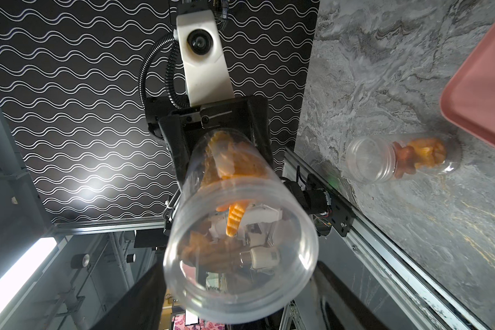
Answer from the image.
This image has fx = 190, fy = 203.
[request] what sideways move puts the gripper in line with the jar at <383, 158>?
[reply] Maybe 17.8 cm right.
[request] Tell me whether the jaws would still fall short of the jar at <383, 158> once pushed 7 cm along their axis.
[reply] yes
